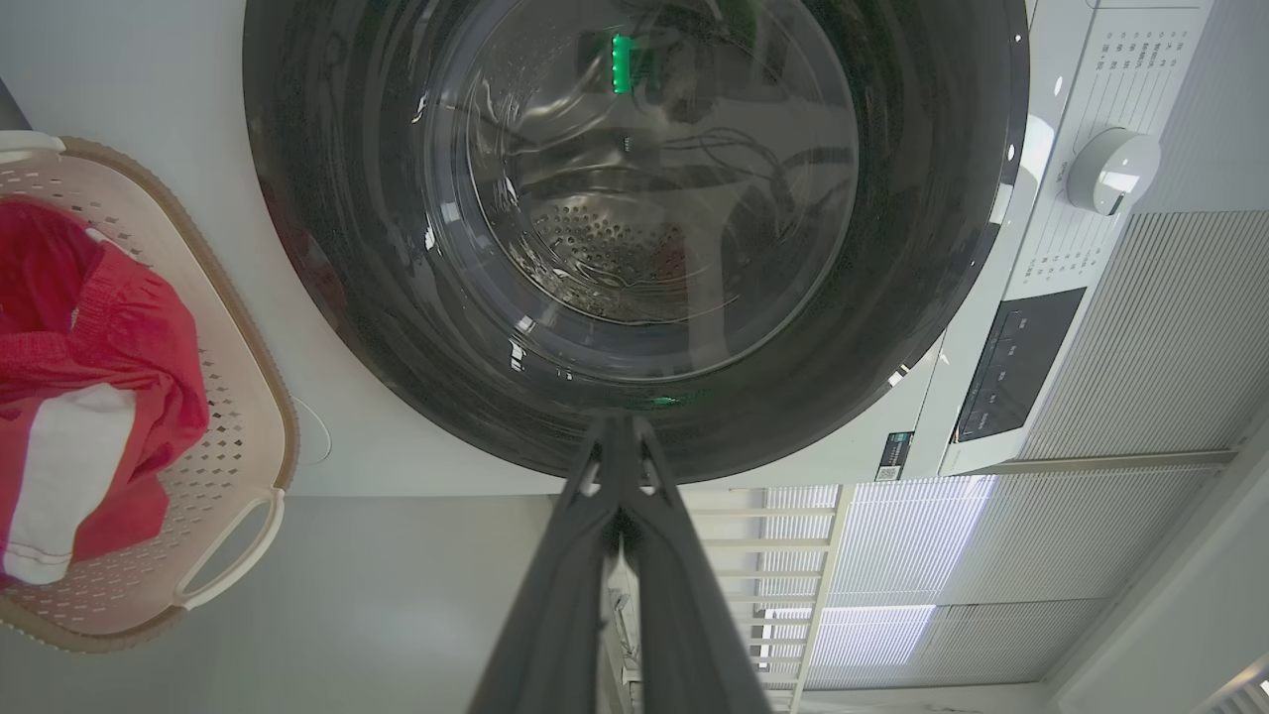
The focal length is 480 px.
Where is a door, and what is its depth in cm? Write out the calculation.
Position in the image: (326, 249)
Endpoints: (281, 241), (992, 241)
Span in the image = 992 - 281 = 711 px
Physical span ≈ 48.3 cm
Distance from the camera = focal length · physical span / span in the image = 480 · 48.3 / 711 = 32.6 cm
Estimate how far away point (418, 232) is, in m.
0.354
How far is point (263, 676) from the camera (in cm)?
53.1
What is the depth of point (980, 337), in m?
0.402
